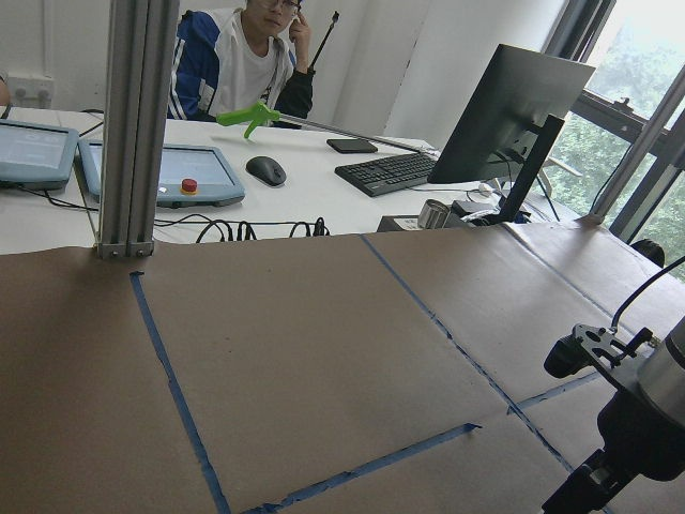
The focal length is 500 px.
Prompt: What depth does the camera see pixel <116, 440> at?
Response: Roughly 45 cm

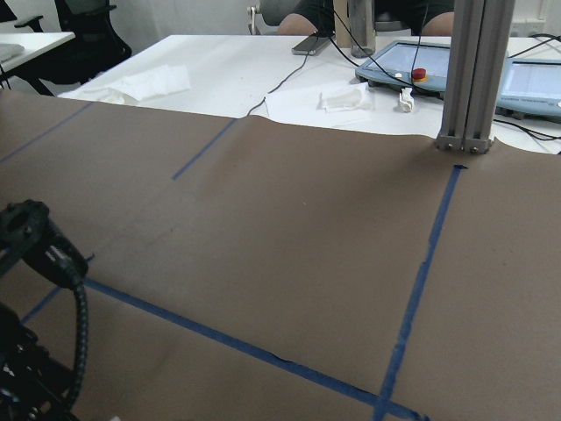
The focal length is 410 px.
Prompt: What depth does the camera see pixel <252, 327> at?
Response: Roughly 42 cm

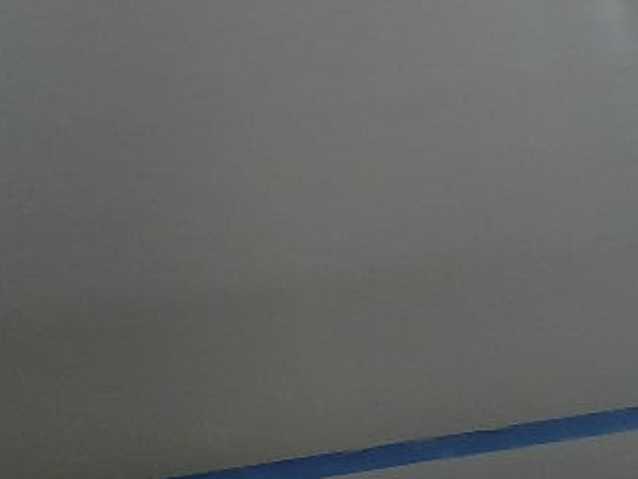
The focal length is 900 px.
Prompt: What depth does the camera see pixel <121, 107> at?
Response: Roughly 43 cm

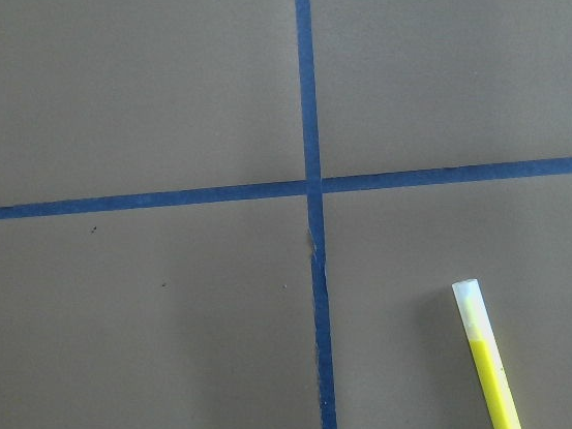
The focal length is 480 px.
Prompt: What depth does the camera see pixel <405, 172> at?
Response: Roughly 31 cm

